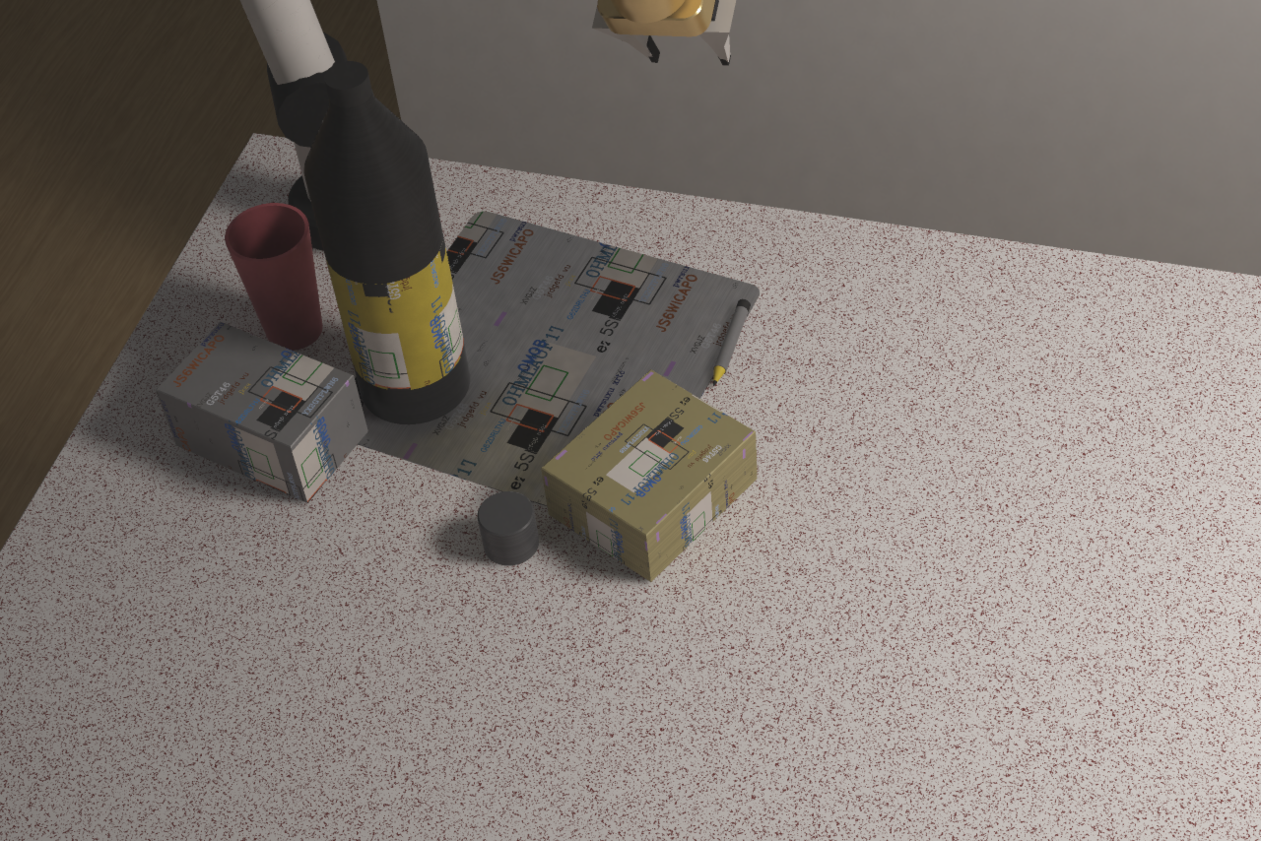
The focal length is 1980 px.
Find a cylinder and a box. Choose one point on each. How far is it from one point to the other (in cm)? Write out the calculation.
Cylinder: pixel (508, 528), depth: about 142.5 cm
Box: pixel (650, 474), depth: about 142.5 cm
Offset in the image plane: about 10.9 cm
Depth offset = 142.5 - 142.5 = 0.0 cm
Distance = sqrt(offset in the image plane^2 + depth offset^2) = sqrt(10.9^2 + 0.0^2) = 10.9 cm
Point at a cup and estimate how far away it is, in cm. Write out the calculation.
Pixel: (278, 272)
Opposite edges: (254, 205), (315, 340)
Apparent size = sqrt((315 - 254)^2 + (340 - 205)^2) = 148 px
Real size: about 12.0 cm
Distance from the camera = focal length * real size / apparent size = 1980 * 12.0 / 148 = 160.5 cm
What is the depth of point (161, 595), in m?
1.46
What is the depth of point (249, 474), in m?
1.52
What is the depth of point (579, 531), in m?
1.46
